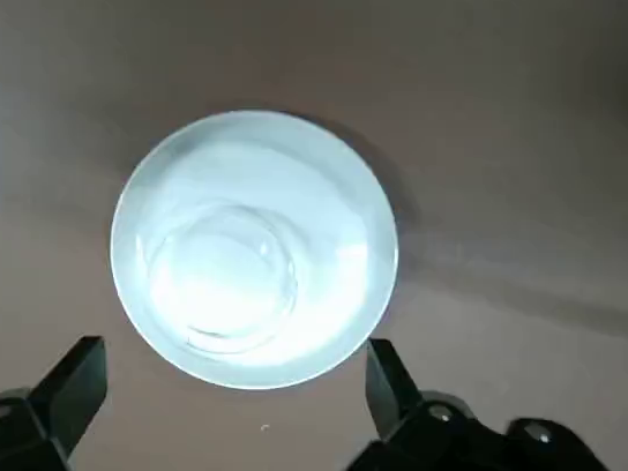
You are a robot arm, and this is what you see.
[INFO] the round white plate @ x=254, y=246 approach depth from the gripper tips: 16 centimetres.
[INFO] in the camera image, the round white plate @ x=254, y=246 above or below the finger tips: Above.
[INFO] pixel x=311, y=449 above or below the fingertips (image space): Below.
